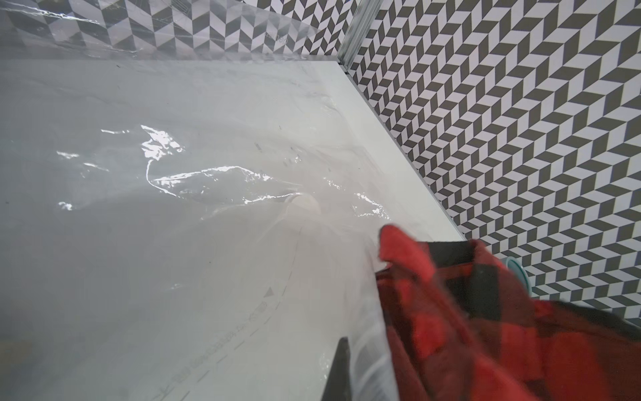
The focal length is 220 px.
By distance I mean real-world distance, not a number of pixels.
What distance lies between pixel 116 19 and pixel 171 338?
1.149ft

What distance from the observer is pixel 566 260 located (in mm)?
457

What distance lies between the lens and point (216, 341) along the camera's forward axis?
0.677 feet

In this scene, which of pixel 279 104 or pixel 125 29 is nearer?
pixel 125 29

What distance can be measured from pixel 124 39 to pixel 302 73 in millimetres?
301

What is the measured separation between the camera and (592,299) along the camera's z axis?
1.485ft

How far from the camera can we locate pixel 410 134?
0.57 m

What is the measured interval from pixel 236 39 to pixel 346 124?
0.789 feet

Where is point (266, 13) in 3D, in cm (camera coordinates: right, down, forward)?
(-10.7, -30.5, 37.6)

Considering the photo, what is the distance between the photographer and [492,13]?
382mm

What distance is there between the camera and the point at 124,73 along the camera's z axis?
0.959ft

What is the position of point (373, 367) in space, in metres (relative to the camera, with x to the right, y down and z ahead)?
(0.018, 0.062, 0.093)

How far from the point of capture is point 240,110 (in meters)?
0.36

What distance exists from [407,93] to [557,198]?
0.36m

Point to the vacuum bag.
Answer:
(174, 208)

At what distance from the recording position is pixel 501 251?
0.53m

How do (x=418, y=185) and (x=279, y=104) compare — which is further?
(x=418, y=185)

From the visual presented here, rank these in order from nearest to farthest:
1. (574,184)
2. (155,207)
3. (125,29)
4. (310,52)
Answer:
(155,207) < (125,29) < (574,184) < (310,52)
